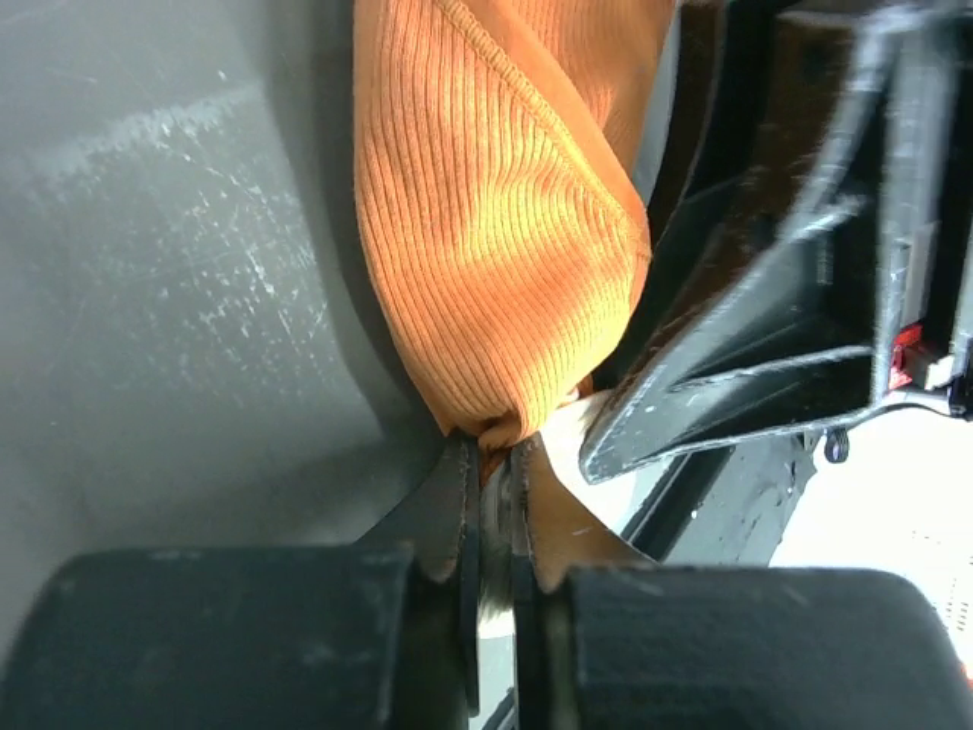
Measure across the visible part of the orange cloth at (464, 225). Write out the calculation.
True size: about 5.9 cm
Endpoints: (361, 225), (646, 225)
Size in the image = 646 - 361 = 285 px
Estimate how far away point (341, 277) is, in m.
0.12
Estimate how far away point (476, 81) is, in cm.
10.0
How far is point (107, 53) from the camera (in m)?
0.09
